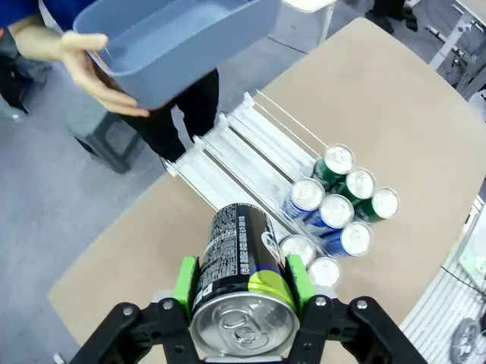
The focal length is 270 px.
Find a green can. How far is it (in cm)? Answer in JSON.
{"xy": [336, 163], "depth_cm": 41.6}
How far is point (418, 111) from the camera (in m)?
0.600
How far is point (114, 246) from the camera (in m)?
0.527
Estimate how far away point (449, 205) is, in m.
0.532
